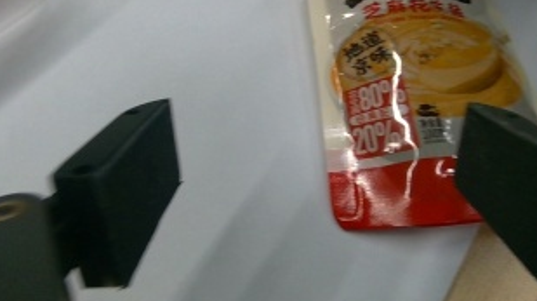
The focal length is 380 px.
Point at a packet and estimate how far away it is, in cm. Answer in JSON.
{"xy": [412, 56], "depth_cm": 14.4}
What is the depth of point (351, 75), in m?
0.148
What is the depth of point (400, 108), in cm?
13.6
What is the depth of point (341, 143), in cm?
13.9
